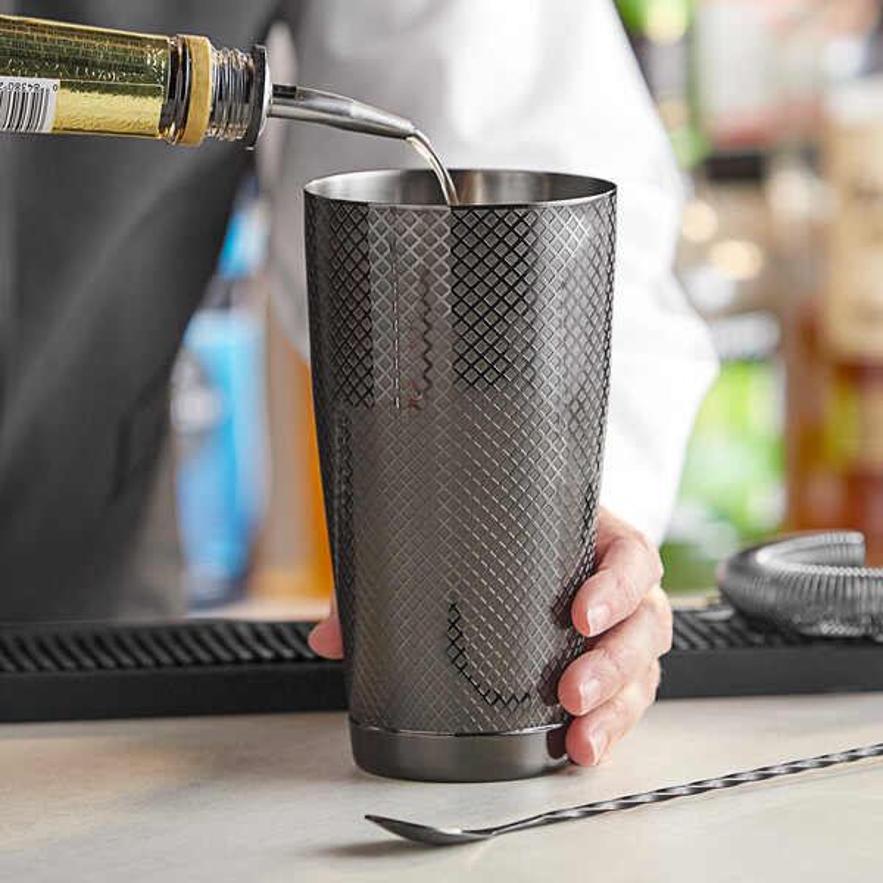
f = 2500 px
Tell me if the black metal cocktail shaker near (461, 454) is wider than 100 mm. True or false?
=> false
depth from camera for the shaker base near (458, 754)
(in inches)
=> around 29.3 in
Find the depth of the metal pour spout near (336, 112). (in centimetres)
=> around 71.8 cm
